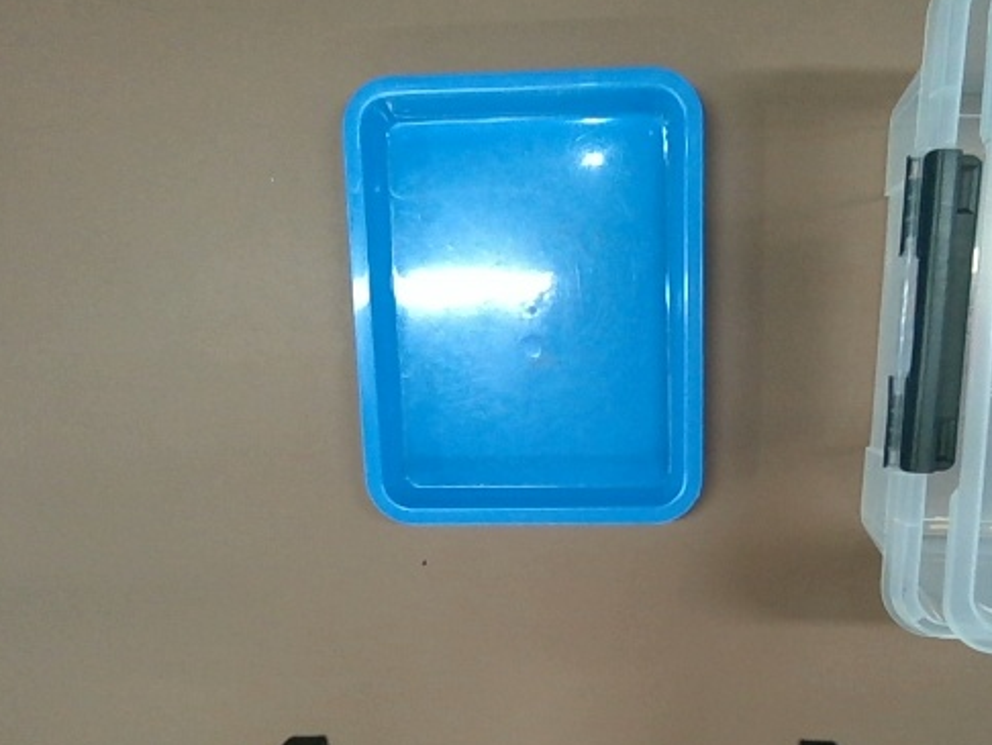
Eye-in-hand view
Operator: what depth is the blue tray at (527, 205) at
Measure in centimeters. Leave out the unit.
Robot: 60.3
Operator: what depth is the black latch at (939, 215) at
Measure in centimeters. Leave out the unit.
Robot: 43.7
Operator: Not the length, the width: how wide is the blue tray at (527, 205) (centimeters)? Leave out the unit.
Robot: 26.1
